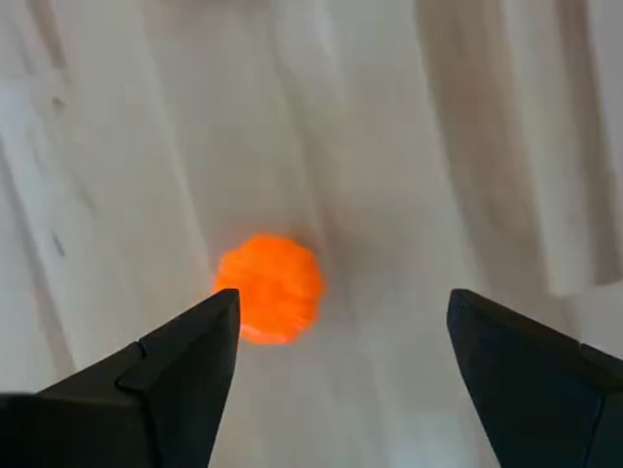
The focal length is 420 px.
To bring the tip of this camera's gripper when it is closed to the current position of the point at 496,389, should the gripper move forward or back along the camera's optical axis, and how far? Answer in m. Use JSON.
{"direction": "back", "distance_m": 0.024}

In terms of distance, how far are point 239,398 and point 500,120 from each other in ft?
0.68

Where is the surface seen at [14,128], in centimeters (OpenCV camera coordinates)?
(-15.0, -5.4, 21.3)

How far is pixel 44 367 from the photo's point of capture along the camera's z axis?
228mm

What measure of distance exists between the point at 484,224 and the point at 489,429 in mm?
156

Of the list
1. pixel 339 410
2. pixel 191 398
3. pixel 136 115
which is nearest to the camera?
pixel 191 398

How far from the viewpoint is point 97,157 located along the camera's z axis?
21.6cm

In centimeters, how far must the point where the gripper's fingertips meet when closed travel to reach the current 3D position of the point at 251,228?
12.3

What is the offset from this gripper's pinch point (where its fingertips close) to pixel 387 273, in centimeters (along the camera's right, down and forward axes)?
(3.0, 0.1, 11.8)

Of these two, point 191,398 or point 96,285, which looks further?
point 96,285

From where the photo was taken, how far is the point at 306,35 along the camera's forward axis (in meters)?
0.21

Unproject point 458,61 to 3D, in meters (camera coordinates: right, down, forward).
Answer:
(0.076, -0.089, 0.215)

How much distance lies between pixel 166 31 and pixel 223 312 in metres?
0.18

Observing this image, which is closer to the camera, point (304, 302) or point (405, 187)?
point (304, 302)

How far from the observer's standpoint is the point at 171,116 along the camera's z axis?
0.21 meters

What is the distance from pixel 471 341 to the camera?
0.308ft

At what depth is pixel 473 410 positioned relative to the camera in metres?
0.24

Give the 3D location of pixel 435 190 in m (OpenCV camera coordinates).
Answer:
(0.066, -0.023, 0.223)

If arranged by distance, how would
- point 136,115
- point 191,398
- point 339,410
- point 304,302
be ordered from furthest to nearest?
point 339,410, point 136,115, point 304,302, point 191,398

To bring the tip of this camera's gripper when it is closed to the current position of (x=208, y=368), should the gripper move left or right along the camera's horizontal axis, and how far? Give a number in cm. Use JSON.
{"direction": "left", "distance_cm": 3.1}

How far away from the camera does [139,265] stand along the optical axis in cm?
22.3

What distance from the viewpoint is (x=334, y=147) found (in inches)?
8.61

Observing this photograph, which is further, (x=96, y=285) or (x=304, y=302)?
(x=96, y=285)

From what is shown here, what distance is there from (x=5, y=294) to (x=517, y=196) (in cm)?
27.8

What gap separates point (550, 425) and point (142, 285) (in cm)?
20.3

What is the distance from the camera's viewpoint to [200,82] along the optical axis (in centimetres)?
21.3
